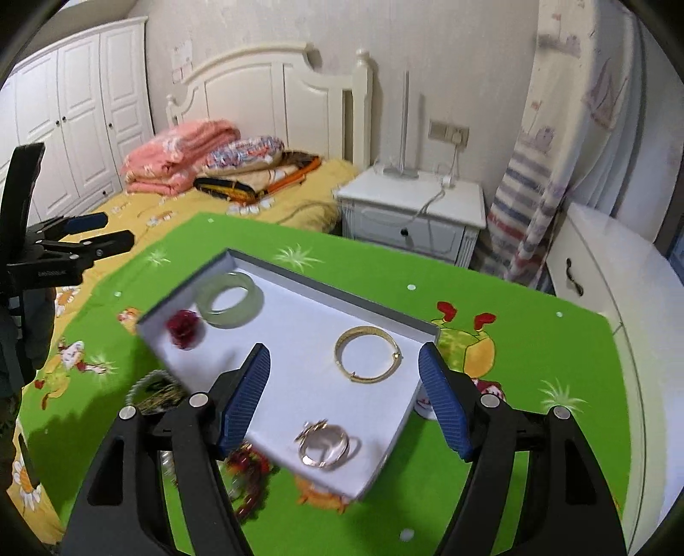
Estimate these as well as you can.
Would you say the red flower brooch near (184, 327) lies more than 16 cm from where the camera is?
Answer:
yes
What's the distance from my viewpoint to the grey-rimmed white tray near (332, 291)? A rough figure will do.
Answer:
28 cm
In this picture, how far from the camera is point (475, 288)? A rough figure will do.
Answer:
32 cm
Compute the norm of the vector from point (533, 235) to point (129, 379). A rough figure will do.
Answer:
87 cm
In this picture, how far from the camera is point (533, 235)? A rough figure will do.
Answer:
57 cm
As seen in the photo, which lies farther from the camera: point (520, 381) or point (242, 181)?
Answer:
point (242, 181)
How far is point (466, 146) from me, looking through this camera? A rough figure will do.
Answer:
94 cm
